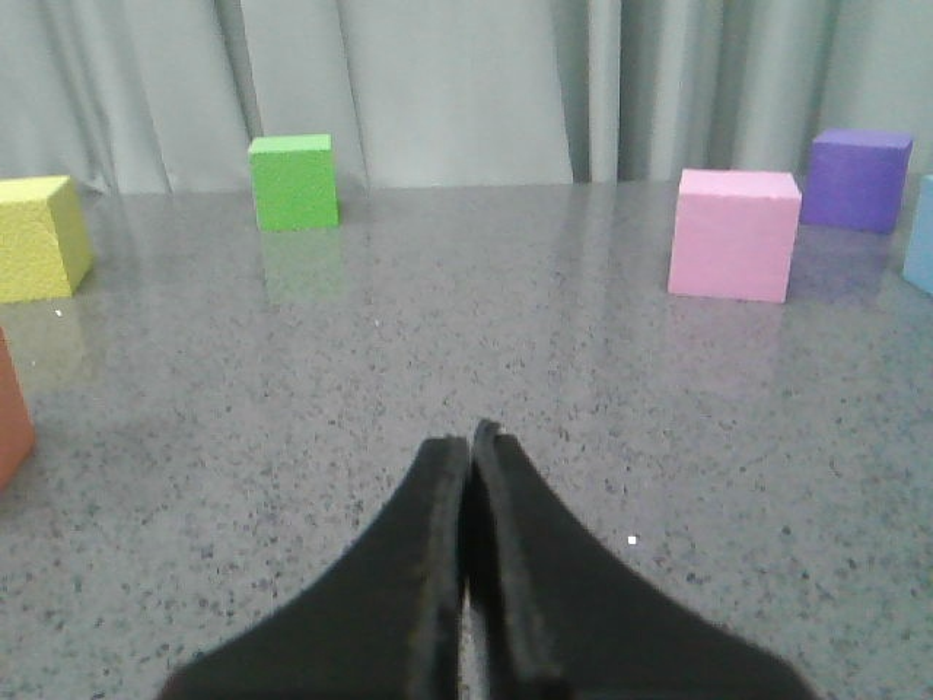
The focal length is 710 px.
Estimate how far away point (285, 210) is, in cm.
54.9
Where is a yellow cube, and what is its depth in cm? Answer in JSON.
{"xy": [47, 255], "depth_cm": 42.5}
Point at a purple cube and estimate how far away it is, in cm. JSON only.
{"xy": [856, 175], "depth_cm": 51.0}
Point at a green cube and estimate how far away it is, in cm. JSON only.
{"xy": [293, 166], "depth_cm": 53.7}
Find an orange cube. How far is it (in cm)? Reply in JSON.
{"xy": [18, 436], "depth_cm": 28.0}
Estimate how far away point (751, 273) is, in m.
0.40
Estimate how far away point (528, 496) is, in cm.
9.6
